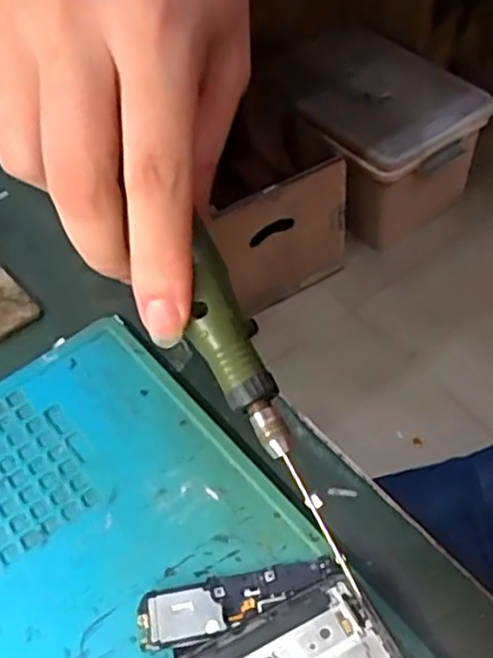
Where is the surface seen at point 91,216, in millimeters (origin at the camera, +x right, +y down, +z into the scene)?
(-46, -33, 221)

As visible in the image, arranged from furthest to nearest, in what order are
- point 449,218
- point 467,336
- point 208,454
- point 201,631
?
point 449,218
point 467,336
point 208,454
point 201,631

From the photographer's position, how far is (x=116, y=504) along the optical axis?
0.240m

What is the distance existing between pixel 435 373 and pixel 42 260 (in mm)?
945

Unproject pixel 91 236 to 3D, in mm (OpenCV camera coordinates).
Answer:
(-48, -28, 227)

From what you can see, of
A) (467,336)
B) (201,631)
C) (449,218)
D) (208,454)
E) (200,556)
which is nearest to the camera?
(201,631)

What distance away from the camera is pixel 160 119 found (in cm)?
20.6

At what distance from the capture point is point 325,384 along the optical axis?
1173 mm

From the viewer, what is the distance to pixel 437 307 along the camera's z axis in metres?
1.262

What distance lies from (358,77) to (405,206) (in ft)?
0.797

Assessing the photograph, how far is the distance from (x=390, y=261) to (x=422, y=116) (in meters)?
0.255

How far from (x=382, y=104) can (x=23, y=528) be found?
1196mm

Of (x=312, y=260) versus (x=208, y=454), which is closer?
(x=208, y=454)

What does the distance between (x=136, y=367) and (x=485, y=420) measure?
37.98 inches

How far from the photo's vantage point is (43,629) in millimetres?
214

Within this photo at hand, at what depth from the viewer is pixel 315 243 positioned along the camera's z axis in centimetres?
130.7

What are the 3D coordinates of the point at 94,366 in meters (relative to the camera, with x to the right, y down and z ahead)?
(-0.059, 0.015, 0.279)

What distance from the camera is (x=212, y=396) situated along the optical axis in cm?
26.3

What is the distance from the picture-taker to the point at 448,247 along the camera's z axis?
4.479ft

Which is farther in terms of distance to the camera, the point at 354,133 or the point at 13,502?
the point at 354,133

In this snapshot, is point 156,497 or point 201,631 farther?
point 156,497

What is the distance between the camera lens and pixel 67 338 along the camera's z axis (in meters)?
0.292

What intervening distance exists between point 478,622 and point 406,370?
0.991 meters
